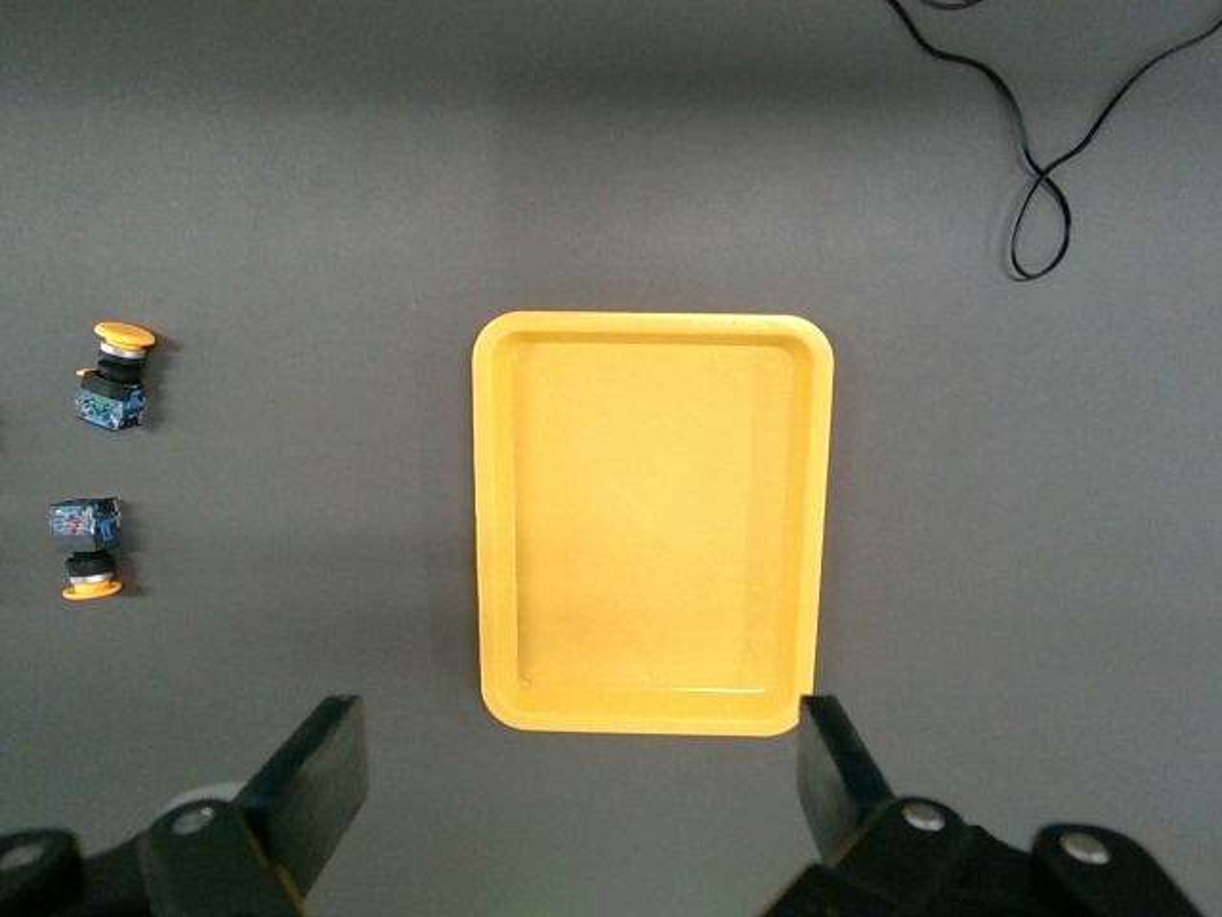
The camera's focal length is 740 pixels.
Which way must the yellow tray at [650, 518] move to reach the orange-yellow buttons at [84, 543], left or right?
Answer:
left
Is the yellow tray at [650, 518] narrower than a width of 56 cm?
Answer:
yep
